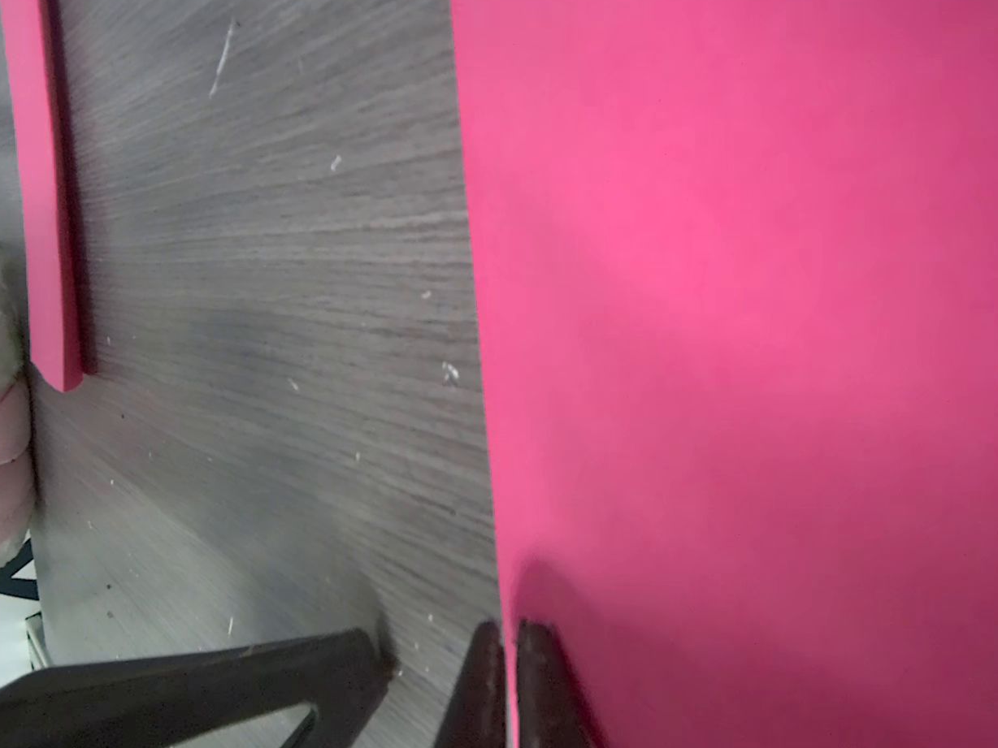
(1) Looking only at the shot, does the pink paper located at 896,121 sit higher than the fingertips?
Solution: yes
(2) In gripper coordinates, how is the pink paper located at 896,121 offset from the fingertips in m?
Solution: right 0.037 metres / up 0.081 metres / back 0.003 metres
